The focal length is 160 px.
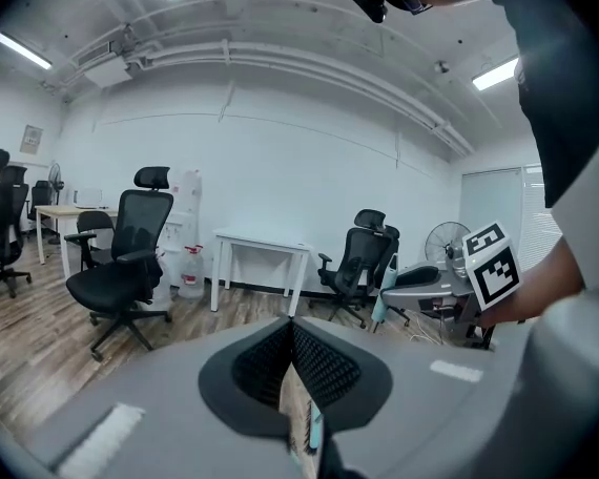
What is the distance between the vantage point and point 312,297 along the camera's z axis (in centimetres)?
199.5

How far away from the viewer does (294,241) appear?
5.227ft

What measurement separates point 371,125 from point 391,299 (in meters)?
2.519

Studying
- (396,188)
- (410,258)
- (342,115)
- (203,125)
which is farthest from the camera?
(410,258)

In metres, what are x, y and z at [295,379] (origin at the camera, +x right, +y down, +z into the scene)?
(-0.008, 0.890, 0.808)

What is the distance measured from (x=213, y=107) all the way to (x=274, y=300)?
249.5 centimetres

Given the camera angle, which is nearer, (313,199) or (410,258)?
(313,199)

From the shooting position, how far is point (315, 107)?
1.707 metres

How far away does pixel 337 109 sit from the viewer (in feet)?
5.780

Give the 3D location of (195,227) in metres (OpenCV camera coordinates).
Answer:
(-1.192, -0.147, 1.623)

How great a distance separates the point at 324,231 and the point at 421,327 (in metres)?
1.725

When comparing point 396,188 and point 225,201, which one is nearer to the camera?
point 225,201

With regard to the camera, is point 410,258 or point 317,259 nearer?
point 317,259

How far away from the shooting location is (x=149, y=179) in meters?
0.860

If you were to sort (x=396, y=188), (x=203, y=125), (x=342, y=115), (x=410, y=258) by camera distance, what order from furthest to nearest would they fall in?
(x=410, y=258)
(x=396, y=188)
(x=342, y=115)
(x=203, y=125)

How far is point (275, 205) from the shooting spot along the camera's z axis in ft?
5.847

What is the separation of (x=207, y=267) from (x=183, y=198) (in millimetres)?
858

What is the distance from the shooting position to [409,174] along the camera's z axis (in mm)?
2065

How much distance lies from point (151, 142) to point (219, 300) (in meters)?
2.182

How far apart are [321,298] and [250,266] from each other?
100.2cm

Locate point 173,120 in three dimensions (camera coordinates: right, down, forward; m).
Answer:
(-1.558, -1.546, 1.393)

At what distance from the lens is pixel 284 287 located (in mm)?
1934

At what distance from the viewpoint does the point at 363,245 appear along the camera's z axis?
1.397 metres
